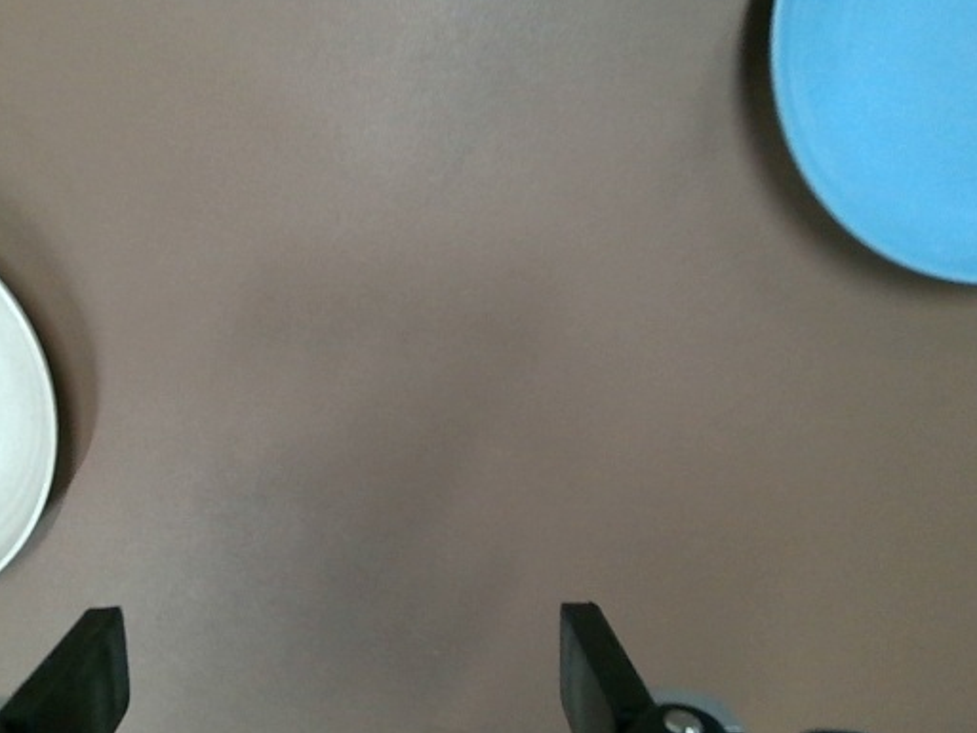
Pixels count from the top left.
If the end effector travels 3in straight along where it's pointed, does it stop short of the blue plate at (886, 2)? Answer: yes
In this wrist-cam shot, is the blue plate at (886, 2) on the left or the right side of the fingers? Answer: right
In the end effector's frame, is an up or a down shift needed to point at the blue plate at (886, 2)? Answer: up
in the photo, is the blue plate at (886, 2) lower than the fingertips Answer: no
